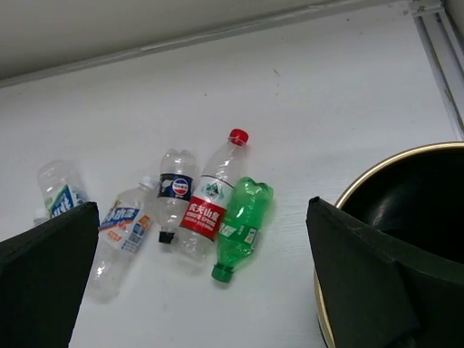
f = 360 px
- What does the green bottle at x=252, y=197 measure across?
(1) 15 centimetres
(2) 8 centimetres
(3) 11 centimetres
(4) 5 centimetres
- 4
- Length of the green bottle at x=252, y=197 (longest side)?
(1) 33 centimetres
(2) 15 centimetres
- 2
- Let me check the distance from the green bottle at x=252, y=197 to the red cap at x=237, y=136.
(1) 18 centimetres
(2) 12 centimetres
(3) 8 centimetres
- 2
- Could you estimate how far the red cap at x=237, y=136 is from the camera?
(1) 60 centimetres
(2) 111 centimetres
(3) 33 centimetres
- 1
